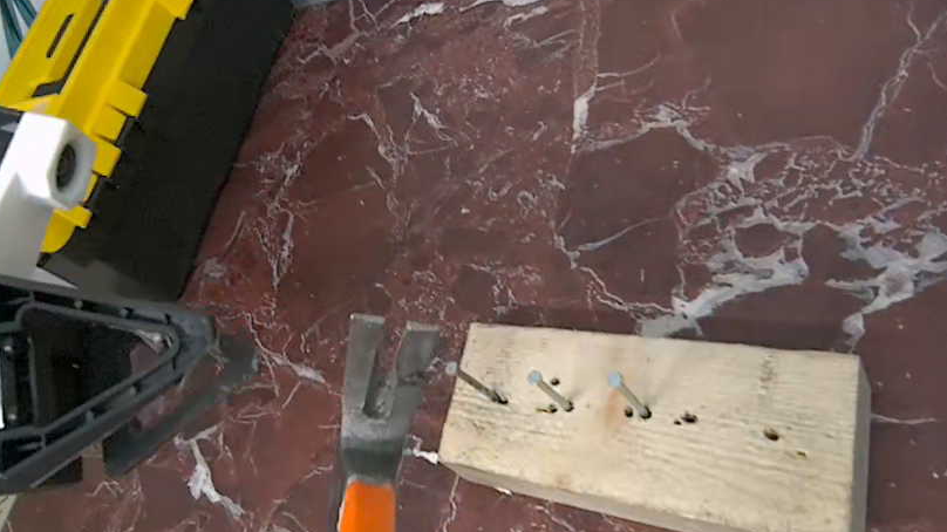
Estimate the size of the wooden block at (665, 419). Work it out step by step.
Physical size: about 19.4 cm
Endpoints: (471, 374), (865, 466)
Size in pixels = sqrt((865 - 471)^2 + (466 - 374)^2) = 405 px
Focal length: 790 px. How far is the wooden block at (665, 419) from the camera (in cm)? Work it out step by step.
Distance from the camera = focal length * physical size / size in pixels = 790 * 19.4 / 405 = 37.8 cm
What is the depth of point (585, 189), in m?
0.528
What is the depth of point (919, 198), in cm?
40.6
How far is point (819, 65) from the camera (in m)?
0.474
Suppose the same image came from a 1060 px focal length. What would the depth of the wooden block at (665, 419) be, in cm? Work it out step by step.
Distance from the camera = focal length * physical size / size in pixels = 1060 * 19.4 / 405 = 50.8 cm
